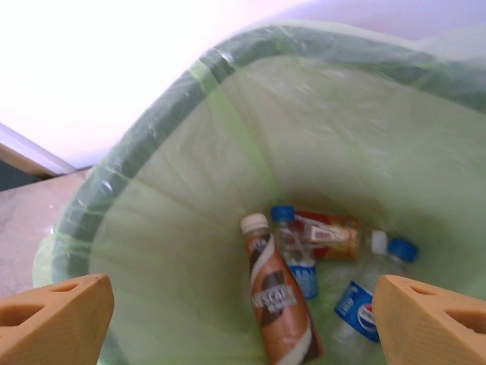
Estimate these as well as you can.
Operator: If things can only be pushed leftward in the camera's view, which of the blue cap located at column 402, row 249 or the blue-capped bottle located at column 296, row 251 should be pushed to widen the gap between them?
Robot: the blue-capped bottle
Operator: Moving a pointer leftward across the image, is the blue cap located at column 402, row 249 reached after the blue-capped bottle located at column 296, row 251?
Robot: no
